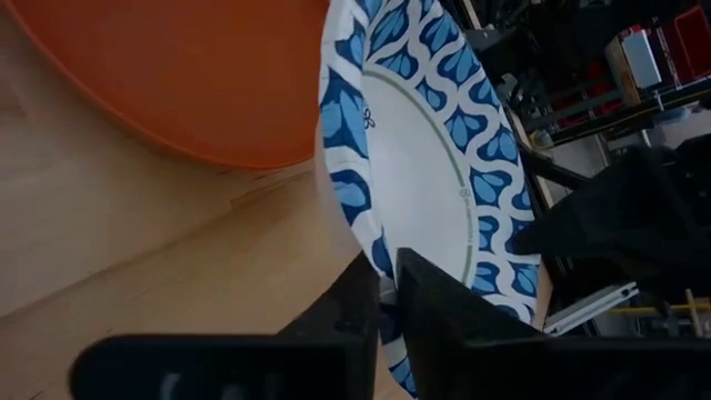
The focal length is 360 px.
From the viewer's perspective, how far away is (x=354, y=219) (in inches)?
3.72

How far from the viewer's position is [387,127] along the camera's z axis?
18.0 centimetres

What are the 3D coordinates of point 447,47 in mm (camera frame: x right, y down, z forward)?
(47, -82, 189)

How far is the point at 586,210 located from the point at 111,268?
9.42 inches

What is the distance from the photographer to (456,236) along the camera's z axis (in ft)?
0.66

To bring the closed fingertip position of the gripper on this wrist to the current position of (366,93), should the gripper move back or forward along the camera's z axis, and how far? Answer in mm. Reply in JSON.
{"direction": "forward", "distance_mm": 60}

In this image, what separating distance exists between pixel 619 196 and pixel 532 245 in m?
0.05

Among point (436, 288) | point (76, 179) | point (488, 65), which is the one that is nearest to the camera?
point (436, 288)

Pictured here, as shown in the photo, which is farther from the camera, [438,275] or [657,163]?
[657,163]

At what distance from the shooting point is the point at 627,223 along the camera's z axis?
0.620 ft

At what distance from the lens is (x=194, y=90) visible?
0.20 metres

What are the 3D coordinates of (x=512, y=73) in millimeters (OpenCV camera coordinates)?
(222, -185, 513)

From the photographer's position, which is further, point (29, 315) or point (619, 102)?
point (619, 102)

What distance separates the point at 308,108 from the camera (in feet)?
0.85

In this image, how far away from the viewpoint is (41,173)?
0.488 ft

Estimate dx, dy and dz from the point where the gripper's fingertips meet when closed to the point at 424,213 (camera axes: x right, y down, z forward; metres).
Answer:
(0.025, -0.013, 0.080)

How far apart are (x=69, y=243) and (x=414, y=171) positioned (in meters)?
0.16

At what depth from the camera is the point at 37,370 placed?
134 millimetres

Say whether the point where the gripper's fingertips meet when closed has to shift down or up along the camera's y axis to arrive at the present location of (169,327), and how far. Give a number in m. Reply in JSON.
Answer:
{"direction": "down", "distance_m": 0.040}

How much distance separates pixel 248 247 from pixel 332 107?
13.6 cm

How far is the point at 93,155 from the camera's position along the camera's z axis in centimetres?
16.4

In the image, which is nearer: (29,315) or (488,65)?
(29,315)

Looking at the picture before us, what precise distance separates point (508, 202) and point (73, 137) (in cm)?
22.4

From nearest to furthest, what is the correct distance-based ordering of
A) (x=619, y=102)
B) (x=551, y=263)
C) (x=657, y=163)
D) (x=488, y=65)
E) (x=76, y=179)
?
(x=76, y=179) → (x=657, y=163) → (x=488, y=65) → (x=551, y=263) → (x=619, y=102)

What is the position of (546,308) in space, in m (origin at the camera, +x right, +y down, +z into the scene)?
(0.279, 0.156, 0.530)

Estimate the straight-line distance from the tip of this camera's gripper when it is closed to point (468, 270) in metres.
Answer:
0.10

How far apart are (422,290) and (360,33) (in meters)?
0.08
